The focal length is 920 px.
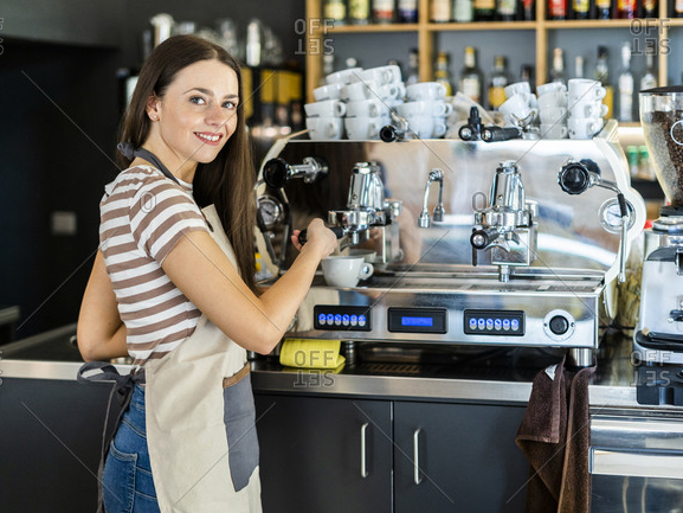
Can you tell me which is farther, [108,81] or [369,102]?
[108,81]

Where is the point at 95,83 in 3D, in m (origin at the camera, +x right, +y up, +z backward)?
(-1.34, 0.94, -4.97)

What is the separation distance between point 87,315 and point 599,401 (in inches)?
40.5

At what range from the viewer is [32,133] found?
5052 millimetres

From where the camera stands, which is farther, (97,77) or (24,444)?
(97,77)

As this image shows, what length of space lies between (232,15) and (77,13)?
2.60 feet

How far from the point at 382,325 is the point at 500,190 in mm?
390

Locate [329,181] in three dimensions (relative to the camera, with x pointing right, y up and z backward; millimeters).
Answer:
(-30, 188, -2312)

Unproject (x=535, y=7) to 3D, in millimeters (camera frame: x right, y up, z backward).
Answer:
(907, 1162, -4291)

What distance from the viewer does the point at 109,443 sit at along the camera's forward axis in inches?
65.6

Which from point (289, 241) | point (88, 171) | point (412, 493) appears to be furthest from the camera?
point (88, 171)

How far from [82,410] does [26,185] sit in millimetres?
3271

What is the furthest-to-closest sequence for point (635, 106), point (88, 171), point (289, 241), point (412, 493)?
point (88, 171)
point (635, 106)
point (289, 241)
point (412, 493)

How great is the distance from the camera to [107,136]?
497 centimetres

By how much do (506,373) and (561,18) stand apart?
269 cm

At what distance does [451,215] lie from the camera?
2.25m

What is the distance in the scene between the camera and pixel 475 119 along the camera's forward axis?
2.17 metres

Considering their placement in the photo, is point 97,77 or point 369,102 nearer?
point 369,102

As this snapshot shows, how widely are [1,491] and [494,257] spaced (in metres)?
1.29

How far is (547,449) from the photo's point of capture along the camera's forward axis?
1.82 metres

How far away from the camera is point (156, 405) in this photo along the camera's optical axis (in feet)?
5.18

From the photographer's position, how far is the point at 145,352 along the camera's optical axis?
5.18 ft

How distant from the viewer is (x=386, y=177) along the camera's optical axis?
2.27 m
